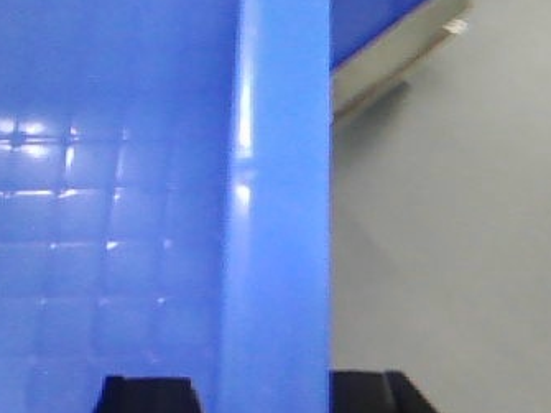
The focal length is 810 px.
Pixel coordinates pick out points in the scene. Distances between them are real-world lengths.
1. Between the spot at column 124, row 306 and the spot at column 152, row 73, what's the distance? Round it.
around 4 inches
2. Between the spot at column 224, row 142 and the spot at column 259, row 208, what's the distance? Round it.
around 8 inches
3. Between the spot at column 147, row 43 and the spot at column 162, row 211, what's the distance? Round it.
around 3 inches
4. Is distance camera to the spot at column 63, row 199 smaller than 5.7 inches?
no
5. Checking: how far is the spot at column 152, row 73 from my camera right now? Round it.
around 12 inches
